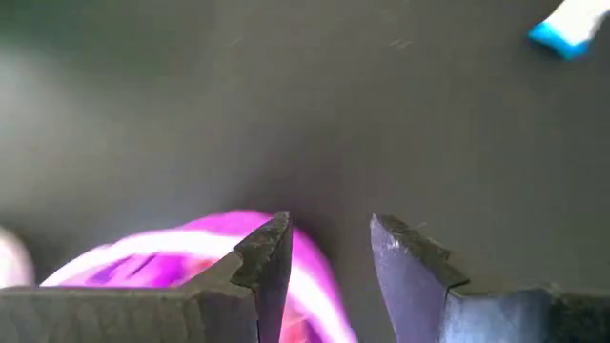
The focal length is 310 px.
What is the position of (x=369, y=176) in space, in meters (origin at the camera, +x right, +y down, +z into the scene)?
(0.051, 0.002, 0.254)

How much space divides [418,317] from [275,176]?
0.645ft

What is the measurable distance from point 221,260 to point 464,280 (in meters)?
0.051

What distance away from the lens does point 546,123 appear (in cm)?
24.0

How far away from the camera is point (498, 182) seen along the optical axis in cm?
24.8

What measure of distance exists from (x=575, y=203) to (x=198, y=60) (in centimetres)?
32.7

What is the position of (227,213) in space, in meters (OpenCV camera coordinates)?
(-0.068, 0.034, 0.265)

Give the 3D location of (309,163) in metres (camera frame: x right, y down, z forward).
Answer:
(0.002, -0.009, 0.256)

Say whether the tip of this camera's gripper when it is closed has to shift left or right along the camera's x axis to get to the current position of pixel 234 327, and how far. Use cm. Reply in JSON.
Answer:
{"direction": "left", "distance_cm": 2.0}

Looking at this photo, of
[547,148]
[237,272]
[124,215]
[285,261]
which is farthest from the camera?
[124,215]

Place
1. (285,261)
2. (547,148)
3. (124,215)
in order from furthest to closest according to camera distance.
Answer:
(124,215)
(547,148)
(285,261)

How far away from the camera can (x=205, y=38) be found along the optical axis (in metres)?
0.251

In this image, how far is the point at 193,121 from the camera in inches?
10.17

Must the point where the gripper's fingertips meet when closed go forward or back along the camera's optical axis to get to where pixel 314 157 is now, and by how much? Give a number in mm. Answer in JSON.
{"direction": "forward", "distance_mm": 146}

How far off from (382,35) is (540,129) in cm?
14.5

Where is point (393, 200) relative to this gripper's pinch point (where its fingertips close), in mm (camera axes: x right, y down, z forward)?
(61, 3, 145)

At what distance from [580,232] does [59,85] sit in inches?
17.83

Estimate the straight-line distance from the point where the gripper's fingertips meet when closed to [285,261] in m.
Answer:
0.029

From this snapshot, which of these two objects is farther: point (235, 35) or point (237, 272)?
point (235, 35)

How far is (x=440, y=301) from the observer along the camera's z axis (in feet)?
0.206

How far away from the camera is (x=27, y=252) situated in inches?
11.05

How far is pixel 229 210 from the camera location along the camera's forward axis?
0.868 feet

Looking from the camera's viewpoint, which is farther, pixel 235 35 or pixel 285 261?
pixel 235 35

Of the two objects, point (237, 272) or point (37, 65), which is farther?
point (37, 65)

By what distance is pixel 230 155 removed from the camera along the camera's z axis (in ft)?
0.851

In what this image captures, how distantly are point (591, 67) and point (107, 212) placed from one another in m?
0.413

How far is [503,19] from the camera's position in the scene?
234 millimetres
